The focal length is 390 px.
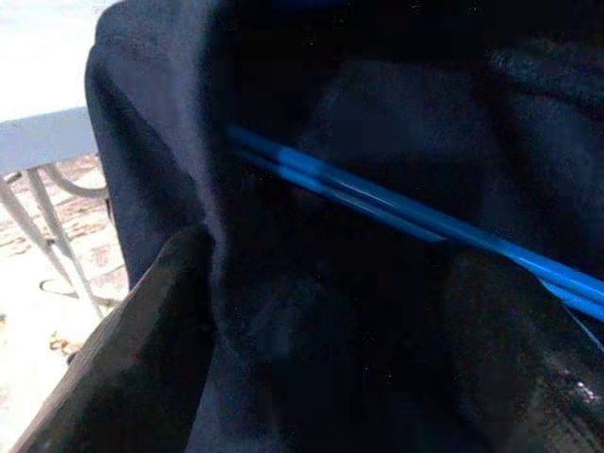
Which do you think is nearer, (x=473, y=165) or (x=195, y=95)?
(x=195, y=95)

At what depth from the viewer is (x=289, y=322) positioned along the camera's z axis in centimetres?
9.0

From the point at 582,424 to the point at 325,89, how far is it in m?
0.095

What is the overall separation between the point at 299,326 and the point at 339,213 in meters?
0.033

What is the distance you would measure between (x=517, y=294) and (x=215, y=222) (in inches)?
2.20

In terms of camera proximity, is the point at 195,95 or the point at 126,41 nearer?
the point at 195,95

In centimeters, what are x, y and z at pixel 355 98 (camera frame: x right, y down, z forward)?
(1.5, -3.7, 11.1)

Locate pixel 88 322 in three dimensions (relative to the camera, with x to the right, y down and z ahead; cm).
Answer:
(-51.7, 23.2, 91.1)

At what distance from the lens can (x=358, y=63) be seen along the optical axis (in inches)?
4.49

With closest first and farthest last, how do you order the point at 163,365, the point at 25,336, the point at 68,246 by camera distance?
the point at 163,365 < the point at 68,246 < the point at 25,336

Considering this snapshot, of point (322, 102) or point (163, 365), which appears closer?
point (163, 365)

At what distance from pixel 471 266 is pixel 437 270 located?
0.011 meters

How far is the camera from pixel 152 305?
0.064 m

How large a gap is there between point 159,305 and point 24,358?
1050 millimetres

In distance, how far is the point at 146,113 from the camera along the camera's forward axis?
0.347 ft

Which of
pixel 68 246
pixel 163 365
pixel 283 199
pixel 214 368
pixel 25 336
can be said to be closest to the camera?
pixel 163 365

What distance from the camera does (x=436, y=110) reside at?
108mm

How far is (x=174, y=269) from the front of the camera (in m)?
0.070

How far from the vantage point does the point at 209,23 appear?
6.1 cm

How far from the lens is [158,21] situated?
8.6cm

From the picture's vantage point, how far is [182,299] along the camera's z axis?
6.7 centimetres

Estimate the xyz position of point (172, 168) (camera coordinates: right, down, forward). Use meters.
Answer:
(-0.038, -0.016, 0.109)

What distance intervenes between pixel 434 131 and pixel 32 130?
0.961 ft
